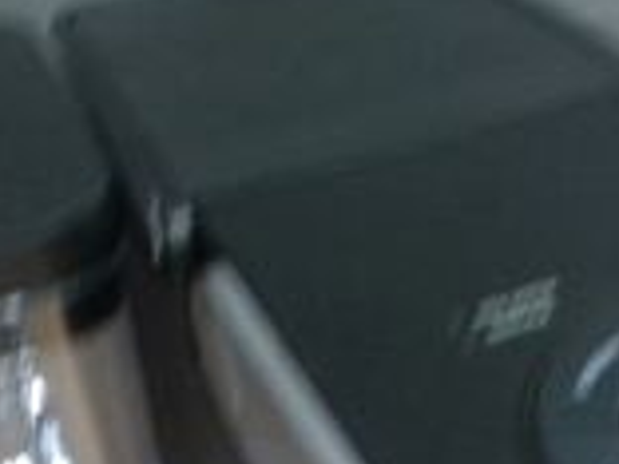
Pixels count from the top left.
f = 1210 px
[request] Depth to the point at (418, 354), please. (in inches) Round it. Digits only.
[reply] 8
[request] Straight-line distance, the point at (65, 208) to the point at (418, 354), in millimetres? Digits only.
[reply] 89
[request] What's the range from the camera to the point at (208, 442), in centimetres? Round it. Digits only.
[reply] 25
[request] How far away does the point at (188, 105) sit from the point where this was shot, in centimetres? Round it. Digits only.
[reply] 28
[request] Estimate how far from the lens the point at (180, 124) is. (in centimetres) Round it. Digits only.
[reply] 27
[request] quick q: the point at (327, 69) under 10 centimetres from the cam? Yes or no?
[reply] No.
